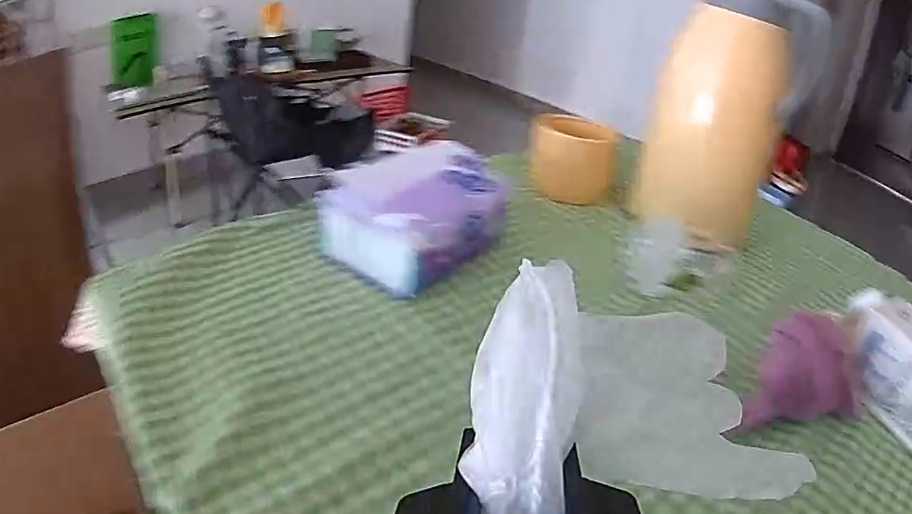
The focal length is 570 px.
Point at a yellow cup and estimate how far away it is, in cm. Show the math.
Pixel: (574, 158)
Edge pixels: (529, 154), (616, 165)
Apparent span = √((616 − 529)² + (165 − 154)²) = 88 px
Real span ≈ 9.7 cm
Distance = focal length × real span / apparent span = 570 × 9.7 / 88 = 62.8 cm
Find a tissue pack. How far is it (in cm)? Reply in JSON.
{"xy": [413, 217], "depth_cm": 41.6}
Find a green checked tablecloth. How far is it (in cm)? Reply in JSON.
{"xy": [297, 385], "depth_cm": 33.4}
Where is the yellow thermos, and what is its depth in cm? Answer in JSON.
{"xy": [715, 115], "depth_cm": 50.1}
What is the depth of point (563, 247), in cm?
53.0
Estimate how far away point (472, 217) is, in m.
0.460
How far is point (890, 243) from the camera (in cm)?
285.9
